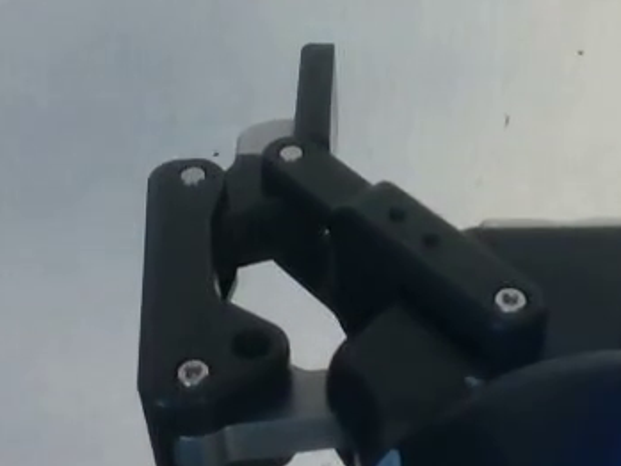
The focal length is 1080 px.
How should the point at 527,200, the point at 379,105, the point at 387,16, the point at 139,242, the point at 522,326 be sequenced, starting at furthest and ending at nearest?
1. the point at 139,242
2. the point at 527,200
3. the point at 379,105
4. the point at 387,16
5. the point at 522,326

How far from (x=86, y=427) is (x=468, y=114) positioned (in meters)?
0.278

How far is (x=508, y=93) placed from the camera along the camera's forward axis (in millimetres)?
400

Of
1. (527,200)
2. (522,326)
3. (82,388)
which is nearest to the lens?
(522,326)

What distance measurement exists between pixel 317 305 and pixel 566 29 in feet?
0.581

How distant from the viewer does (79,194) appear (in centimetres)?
45.1

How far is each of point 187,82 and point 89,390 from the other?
0.667 ft

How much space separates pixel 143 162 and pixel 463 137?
12.7cm

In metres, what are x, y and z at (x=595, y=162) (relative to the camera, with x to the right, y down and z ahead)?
(0.113, -0.028, 0.422)

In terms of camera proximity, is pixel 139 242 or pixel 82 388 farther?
pixel 82 388

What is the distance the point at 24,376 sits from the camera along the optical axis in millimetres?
541

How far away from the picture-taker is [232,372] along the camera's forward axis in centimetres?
14.1

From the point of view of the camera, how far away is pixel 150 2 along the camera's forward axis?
0.383m

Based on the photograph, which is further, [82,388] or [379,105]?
[82,388]

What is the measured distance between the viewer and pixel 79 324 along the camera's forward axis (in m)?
0.510

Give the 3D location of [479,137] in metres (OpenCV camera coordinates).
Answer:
(0.066, -0.037, 0.416)

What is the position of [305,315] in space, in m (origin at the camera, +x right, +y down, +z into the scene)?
(-0.002, 0.038, 0.497)

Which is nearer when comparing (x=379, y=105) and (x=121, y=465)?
(x=379, y=105)

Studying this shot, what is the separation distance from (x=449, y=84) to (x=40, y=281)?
0.681ft

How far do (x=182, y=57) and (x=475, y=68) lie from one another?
0.107m

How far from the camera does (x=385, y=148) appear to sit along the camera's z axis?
0.423m

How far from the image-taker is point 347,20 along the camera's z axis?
1.253 feet

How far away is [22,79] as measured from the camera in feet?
1.344
